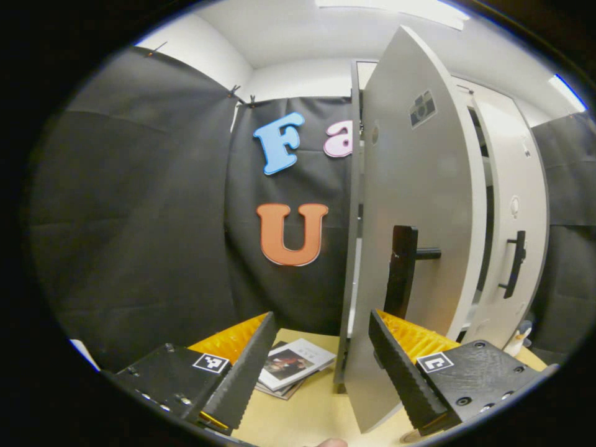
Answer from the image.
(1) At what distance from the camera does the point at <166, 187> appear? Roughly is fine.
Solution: ~618 mm
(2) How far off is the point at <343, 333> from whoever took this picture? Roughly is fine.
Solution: ~351 mm
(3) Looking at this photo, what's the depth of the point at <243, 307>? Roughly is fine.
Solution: ~959 mm
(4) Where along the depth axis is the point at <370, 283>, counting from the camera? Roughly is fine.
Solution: ~282 mm
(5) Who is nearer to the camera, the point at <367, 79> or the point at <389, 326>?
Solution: the point at <389, 326>
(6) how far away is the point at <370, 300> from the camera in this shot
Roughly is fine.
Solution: ~277 mm
